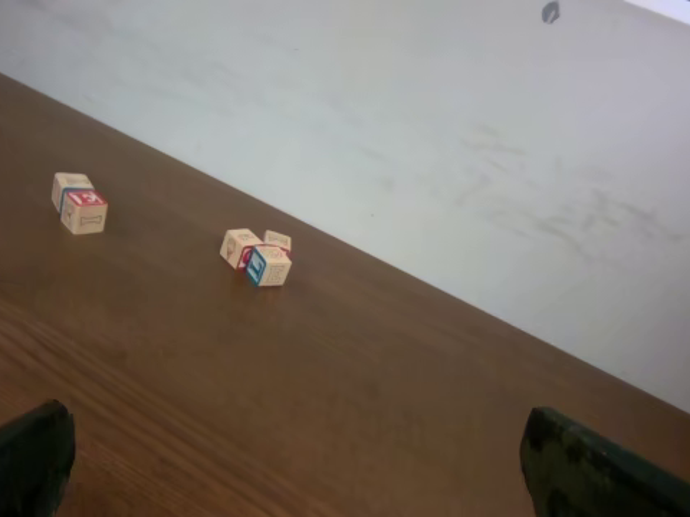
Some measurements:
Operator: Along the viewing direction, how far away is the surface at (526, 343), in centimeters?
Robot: about 60.6 cm
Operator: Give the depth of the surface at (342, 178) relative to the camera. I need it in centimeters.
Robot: about 62.7 cm
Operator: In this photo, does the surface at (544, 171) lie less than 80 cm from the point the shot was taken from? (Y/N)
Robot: Y
